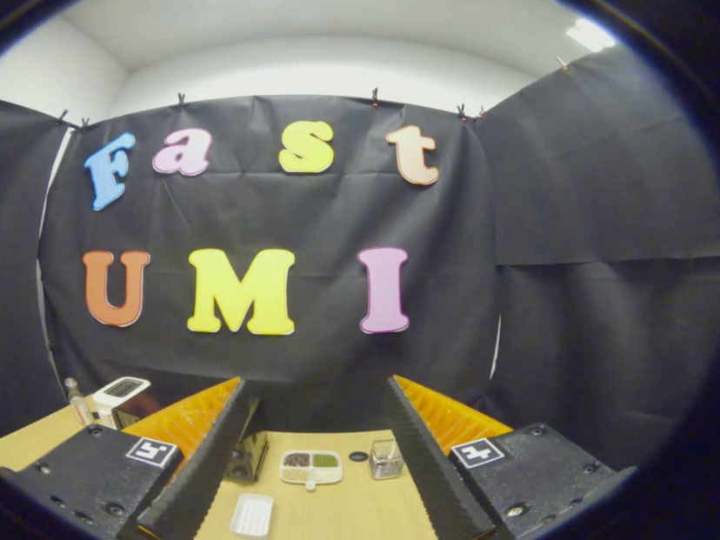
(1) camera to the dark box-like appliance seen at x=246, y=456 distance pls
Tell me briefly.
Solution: Roughly 46.0 cm.
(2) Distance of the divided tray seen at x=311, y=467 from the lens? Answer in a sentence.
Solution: It's 52.1 cm away.
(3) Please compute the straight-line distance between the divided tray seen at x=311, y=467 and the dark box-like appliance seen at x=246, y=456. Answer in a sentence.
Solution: It comes to 17.2 cm.
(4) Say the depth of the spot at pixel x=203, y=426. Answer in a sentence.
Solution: I'd say 8.3 cm.
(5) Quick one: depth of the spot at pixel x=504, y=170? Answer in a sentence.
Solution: I'd estimate 90.7 cm.
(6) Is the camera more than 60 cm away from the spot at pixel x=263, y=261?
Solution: Yes.
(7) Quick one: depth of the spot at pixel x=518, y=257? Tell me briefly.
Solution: 85.2 cm or so.
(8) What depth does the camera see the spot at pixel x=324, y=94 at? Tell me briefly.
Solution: About 96.7 cm.
